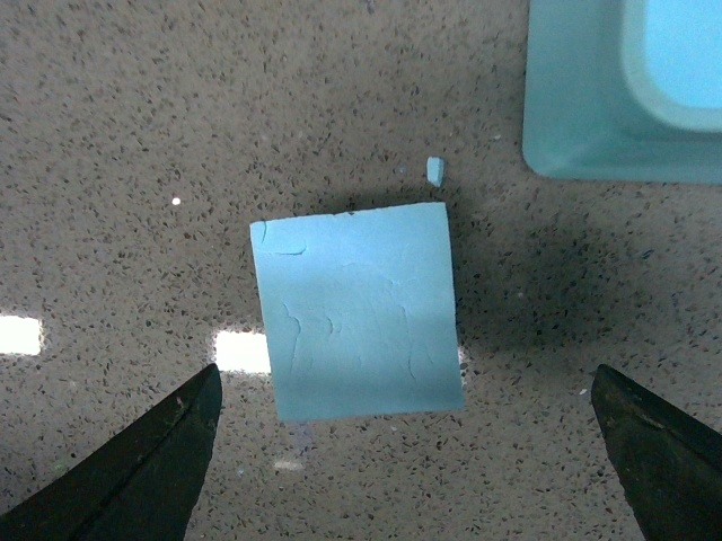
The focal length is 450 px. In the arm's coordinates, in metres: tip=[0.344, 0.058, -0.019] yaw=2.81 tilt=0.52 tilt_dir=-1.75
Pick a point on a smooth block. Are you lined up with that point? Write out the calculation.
Smooth block: at (357, 284)
Going straight down, the gripper lands at: (397, 353)
Error right in the picture ≈ -0.012 m
Error up in the picture ≈ 0.020 m
Picture right, in the arm's axes = (cos(yaw), sin(yaw)) = (cos(2.81), sin(2.81)) = (-0.946, 0.326)
Picture up, in the arm's axes = (-sin(yaw), cos(yaw)) = (-0.326, -0.946)
Move = error right × picture right + error up × picture up = -0.012 × (-0.946, 0.326) + 0.020 × (-0.326, -0.946) = (0.005, -0.023) m
Goal = tip + move = (0.344, 0.058) + (0.005, -0.023) = (0.349, 0.035) m
Length of the move = √(0.005² + (-0.023)²) = 0.024 m
Lined up (within 0.02 m)? 0.024 ≥ 0.02, so no
